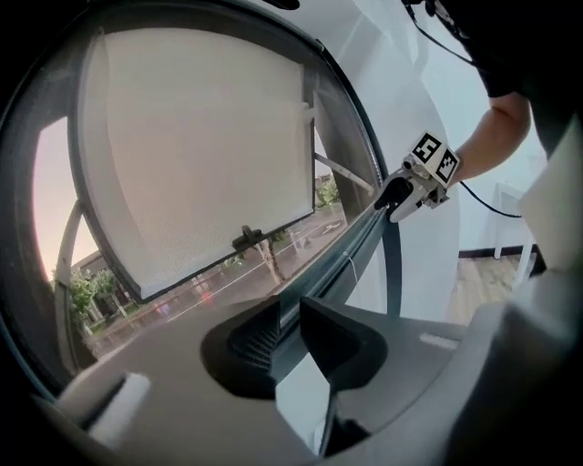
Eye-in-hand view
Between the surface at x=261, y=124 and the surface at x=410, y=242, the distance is 30.1 inches.
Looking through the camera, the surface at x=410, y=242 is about 19.5 inches away.
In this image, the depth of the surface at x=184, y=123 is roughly 9.7 inches.
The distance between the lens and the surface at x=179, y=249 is 13.3 inches.
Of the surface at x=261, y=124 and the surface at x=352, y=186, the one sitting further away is the surface at x=352, y=186.
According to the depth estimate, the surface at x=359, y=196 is 22.7 inches from the camera.
